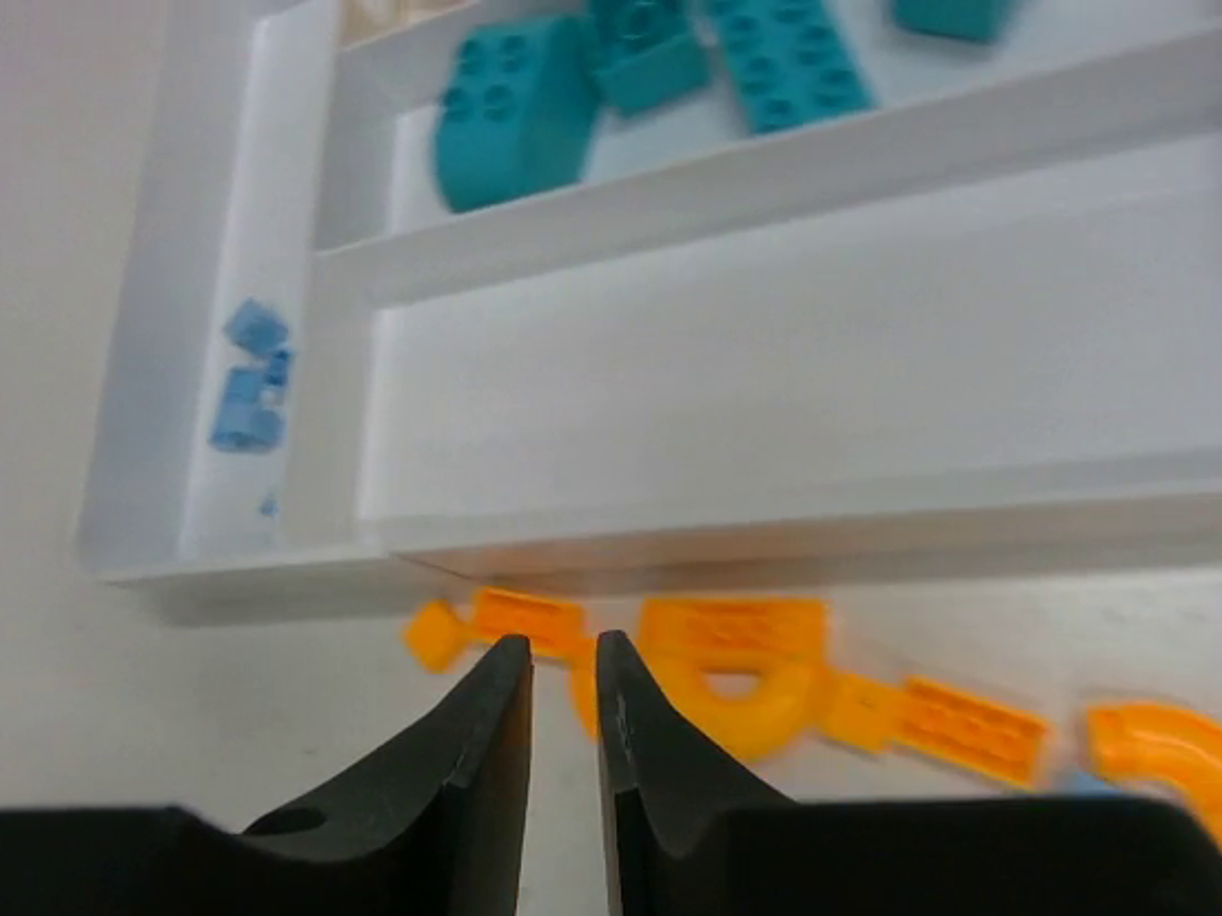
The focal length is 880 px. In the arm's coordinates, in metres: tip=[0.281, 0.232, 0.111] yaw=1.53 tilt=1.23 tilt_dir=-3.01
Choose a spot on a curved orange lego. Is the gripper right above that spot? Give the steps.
Curved orange lego: pixel (1178, 748)
Where the gripper would land: (722, 705)
Gap right in the picture ≈ 0.096 m
Gap up in the picture ≈ -0.015 m
Picture right, in the arm's axes = (cos(yaw), sin(yaw)) = (cos(1.53), sin(1.53)) = (0.041, 0.999)
Picture up, in the arm's axes = (-sin(yaw), cos(yaw)) = (-0.999, 0.041)
Move = gap right * picture right + gap up * picture up = 0.096 * (0.041, 0.999) + (-0.015) * (-0.999, 0.041) = (0.019, 0.095) m
Goal = tip + move = (0.281, 0.232) + (0.019, 0.095) = (0.300, 0.327) m
Distance to move = sqrt(0.019^2 + 0.095^2) = 0.097 m
Lined up (within 0.02 m)? 0.097 >= 0.02, so no
